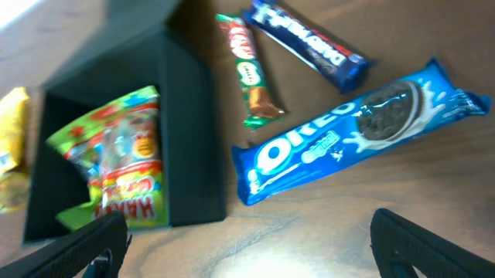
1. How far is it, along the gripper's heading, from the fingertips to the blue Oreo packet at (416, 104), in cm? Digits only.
8.8
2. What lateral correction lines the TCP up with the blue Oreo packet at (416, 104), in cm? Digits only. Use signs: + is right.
11.3
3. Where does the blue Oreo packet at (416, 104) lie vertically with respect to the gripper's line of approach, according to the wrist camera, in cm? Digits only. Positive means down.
-2.3
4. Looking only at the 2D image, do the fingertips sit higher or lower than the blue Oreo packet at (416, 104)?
lower
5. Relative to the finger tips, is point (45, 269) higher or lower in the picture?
lower
